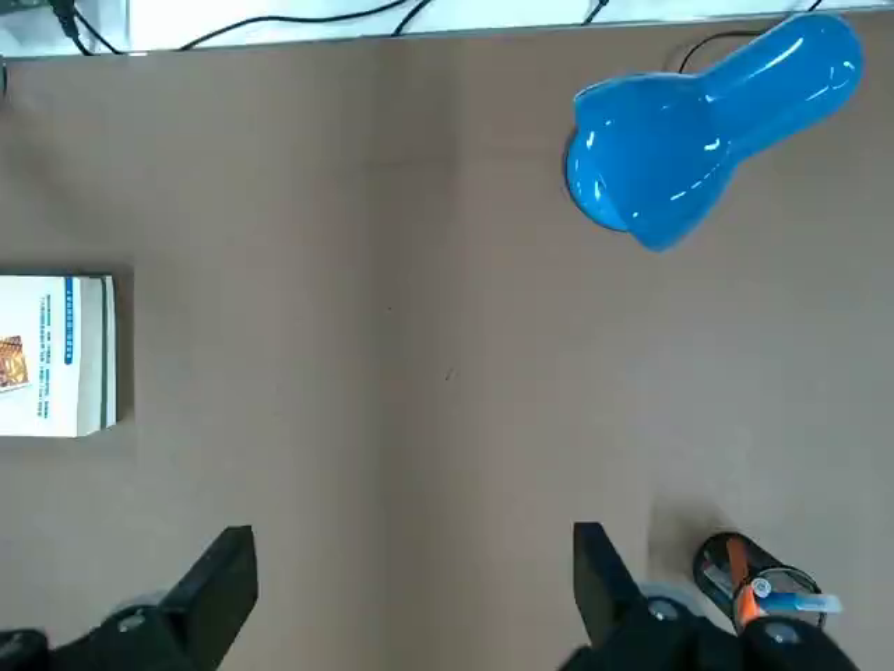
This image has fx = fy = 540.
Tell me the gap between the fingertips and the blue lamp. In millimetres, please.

239

